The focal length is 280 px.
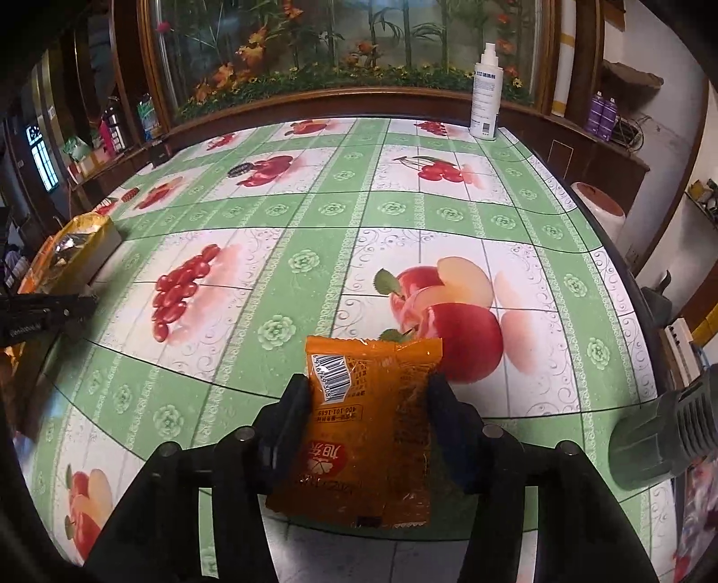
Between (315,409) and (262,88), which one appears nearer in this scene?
(315,409)

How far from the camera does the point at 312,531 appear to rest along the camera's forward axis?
0.086 meters

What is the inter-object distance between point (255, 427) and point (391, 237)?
0.517 ft

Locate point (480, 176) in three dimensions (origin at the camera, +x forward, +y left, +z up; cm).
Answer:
(26.3, -12.6, 14.6)

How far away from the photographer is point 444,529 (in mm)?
85

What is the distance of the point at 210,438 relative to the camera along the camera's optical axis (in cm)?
11.2

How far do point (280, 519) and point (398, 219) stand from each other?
0.693 ft

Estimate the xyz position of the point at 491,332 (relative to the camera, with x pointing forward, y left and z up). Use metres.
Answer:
(0.144, -0.070, -0.013)

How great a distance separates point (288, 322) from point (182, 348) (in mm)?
73

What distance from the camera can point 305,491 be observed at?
0.086 meters

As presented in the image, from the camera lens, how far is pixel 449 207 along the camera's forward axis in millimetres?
221

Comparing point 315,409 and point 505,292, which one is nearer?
point 315,409

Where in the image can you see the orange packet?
(364, 430)

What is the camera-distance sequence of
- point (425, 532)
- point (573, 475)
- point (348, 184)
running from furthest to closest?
point (348, 184), point (425, 532), point (573, 475)

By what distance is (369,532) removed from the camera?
0.086m

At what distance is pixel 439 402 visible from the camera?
9.3cm

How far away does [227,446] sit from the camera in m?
0.066

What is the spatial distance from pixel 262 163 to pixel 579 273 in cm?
37.6
